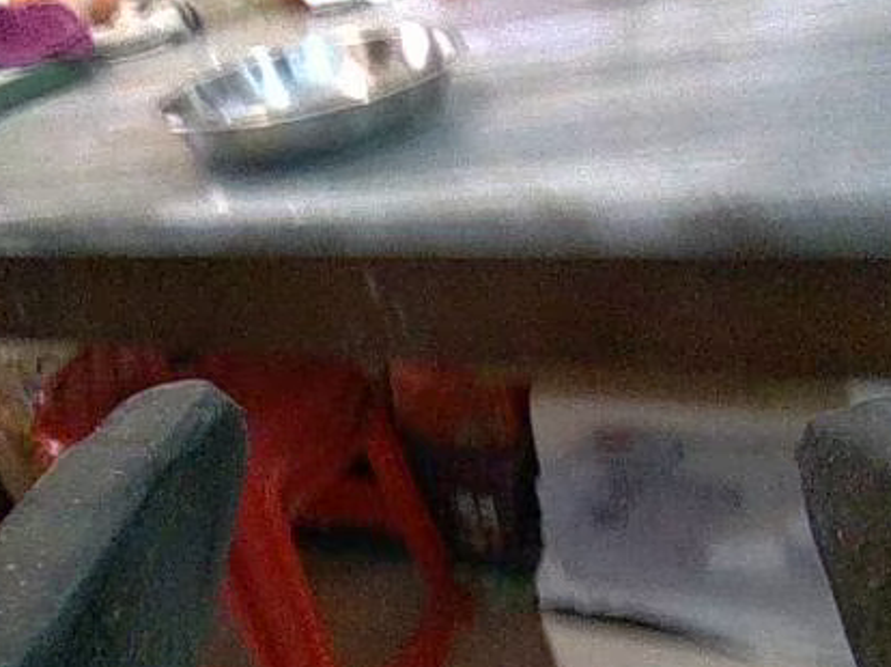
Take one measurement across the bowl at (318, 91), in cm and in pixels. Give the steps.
Physical size ≈ 14.0 cm
Edges: (173, 131), (455, 54)
Size in pixels = √((455 - 173)² + (131 - 54)²) = 292 px
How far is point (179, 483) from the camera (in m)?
0.081
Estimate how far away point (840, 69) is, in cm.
38.1
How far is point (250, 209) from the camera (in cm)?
37.4
